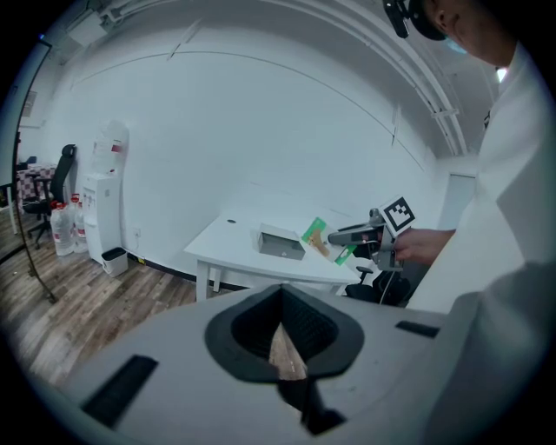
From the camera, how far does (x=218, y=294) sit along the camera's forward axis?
3.504 feet

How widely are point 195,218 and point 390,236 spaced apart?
3.791 feet

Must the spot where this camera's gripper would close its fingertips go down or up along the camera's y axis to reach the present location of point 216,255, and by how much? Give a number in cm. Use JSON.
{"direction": "down", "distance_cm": 8.0}

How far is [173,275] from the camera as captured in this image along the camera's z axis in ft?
3.37

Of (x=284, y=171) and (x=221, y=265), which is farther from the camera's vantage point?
(x=284, y=171)

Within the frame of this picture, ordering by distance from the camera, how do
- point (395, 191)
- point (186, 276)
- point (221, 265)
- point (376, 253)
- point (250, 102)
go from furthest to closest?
1. point (395, 191)
2. point (186, 276)
3. point (250, 102)
4. point (221, 265)
5. point (376, 253)

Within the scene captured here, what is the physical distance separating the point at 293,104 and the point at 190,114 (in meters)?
0.81

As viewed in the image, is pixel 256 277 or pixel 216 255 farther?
pixel 256 277

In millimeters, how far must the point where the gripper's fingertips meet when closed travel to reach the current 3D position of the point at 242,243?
576

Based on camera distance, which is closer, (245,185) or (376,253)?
(376,253)

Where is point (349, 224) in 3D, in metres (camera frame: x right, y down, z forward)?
(0.702, 0.033, 1.201)

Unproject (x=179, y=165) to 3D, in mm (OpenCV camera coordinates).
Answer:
(-765, -432, 826)

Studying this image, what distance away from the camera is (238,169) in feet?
3.01

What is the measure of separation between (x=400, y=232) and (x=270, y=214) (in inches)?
35.51

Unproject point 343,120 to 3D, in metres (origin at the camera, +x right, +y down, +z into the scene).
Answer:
(0.580, -0.902, 0.927)

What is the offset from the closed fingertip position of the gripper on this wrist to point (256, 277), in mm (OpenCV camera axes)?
(-215, 482, 1069)

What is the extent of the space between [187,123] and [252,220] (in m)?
0.94

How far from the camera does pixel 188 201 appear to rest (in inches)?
35.75

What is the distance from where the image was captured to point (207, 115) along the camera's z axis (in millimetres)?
763

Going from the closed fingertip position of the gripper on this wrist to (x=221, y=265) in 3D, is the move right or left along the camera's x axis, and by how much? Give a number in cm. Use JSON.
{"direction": "left", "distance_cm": 23.1}

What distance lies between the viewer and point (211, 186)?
915mm

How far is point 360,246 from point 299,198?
2.615 feet

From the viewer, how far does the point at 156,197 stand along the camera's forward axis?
2.776 feet

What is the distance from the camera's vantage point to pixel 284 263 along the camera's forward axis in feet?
1.94

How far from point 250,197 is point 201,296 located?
732mm

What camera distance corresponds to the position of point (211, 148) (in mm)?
842

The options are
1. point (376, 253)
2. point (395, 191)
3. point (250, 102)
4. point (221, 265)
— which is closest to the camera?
point (376, 253)
